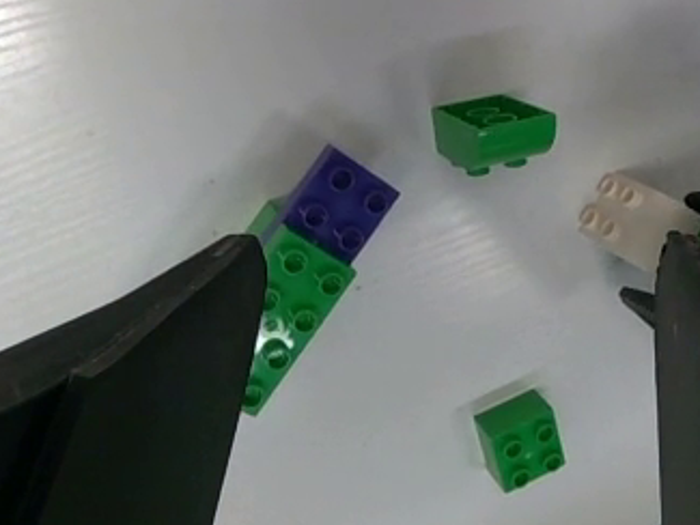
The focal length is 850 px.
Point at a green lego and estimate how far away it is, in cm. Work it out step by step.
Pixel: (520, 442)
Opposite edges: (503, 402), (538, 476)
Apparent span = sqrt((538 - 503)^2 + (476 - 402)^2) = 82 px
Real span: about 3.6 cm
Depth = focal length * real span / apparent span = 850 * 3.6 / 82 = 37.3 cm
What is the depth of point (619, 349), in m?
0.403
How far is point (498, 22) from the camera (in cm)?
34.2
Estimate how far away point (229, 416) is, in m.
0.134
